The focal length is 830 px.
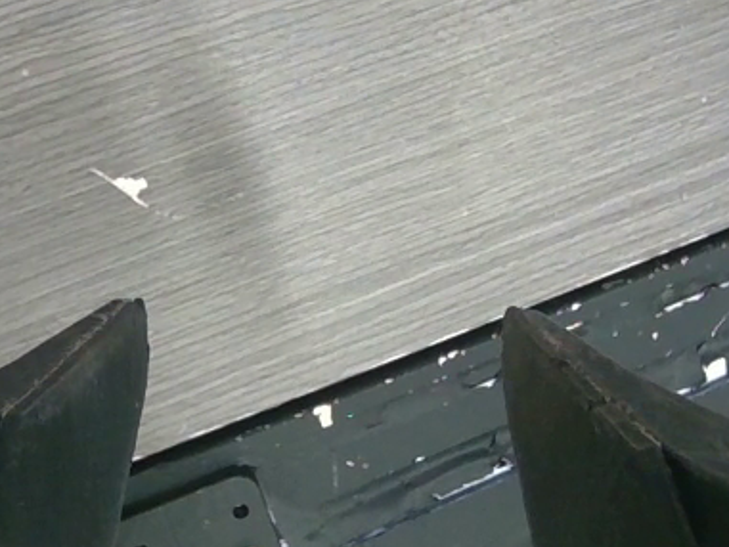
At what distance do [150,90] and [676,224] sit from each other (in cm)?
22.5

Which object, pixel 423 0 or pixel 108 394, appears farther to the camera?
pixel 423 0

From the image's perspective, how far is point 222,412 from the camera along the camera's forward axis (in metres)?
0.32

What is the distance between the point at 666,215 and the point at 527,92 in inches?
3.31

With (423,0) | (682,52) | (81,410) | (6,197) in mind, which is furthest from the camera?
(682,52)

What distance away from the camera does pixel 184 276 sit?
309mm

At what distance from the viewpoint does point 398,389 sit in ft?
1.12

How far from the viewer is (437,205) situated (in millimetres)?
328

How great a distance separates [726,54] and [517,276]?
129 mm

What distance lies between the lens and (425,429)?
1.140 ft

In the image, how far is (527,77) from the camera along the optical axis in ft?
1.07

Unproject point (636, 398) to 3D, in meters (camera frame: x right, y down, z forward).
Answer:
(0.031, 0.014, 0.097)

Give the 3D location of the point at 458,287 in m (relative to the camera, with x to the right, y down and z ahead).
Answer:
(0.037, 0.005, 0.338)

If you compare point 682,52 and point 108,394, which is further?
point 682,52

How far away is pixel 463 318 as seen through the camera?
0.34 metres

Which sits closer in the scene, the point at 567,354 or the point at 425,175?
the point at 567,354

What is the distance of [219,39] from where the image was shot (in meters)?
0.29

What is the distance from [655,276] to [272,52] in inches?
7.42

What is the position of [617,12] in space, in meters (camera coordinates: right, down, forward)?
(0.101, -0.105, 0.329)

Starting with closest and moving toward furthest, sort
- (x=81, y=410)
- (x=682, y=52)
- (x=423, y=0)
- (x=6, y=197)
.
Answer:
1. (x=81, y=410)
2. (x=6, y=197)
3. (x=423, y=0)
4. (x=682, y=52)

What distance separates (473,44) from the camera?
317mm

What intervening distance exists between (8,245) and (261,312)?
9.5 cm

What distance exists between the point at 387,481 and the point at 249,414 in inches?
2.58
